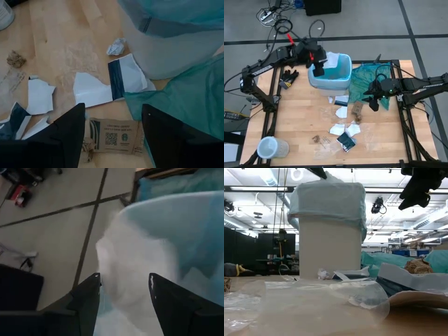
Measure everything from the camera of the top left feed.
Pointing the fingers straight at the brown sleeve at (117,130) calls for a shift of 2.3 cm to the right and 12.6 cm down.
Ignoring sideways offset, the brown sleeve at (117,130) is ahead of the fingertips along the approach axis by 14.1 cm.
